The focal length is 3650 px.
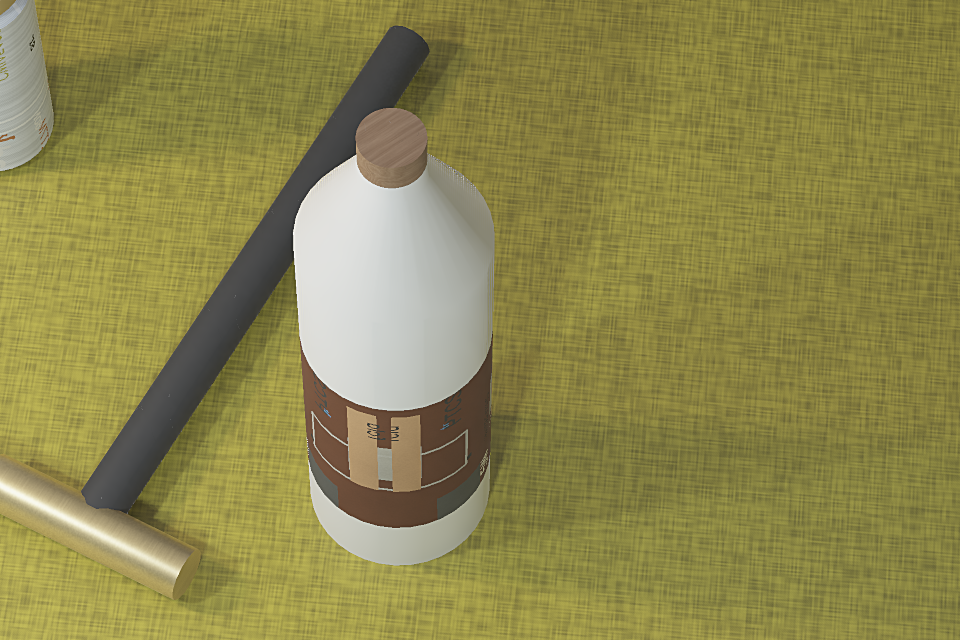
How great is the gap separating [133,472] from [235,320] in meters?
0.098

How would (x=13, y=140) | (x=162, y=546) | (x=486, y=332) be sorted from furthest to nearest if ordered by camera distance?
(x=13, y=140) > (x=162, y=546) > (x=486, y=332)

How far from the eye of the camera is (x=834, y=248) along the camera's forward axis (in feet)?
6.119

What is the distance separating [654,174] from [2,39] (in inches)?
13.57

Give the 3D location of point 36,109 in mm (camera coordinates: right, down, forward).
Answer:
(-225, -107, 1854)

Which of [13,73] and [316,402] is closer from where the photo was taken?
[316,402]

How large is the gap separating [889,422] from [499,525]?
202 mm

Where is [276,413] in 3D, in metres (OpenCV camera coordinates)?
(-0.101, 0.046, 1.814)

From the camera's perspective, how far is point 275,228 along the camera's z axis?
6.032 ft

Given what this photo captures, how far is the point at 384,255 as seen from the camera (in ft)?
5.098

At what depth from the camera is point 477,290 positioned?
5.202 ft

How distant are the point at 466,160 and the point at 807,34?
0.647 feet

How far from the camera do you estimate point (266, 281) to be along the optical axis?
1828 mm

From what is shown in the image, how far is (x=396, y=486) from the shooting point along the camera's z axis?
1701 mm

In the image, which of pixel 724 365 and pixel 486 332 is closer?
pixel 486 332

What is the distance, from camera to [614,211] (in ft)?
6.152

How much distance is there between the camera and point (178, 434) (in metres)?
1.794
